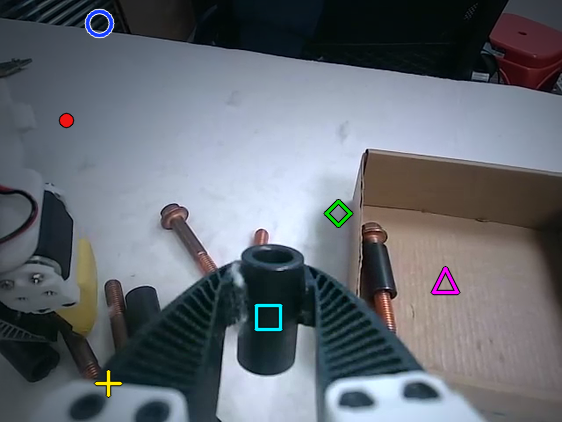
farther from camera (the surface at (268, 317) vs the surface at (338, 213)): the surface at (338, 213)
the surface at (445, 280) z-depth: 10.3 in
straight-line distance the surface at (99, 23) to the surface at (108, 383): 45.8 in
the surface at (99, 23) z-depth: 40.2 in
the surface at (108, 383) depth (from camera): 3.1 in
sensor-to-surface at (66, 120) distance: 14.2 in
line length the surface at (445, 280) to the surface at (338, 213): 3.4 in
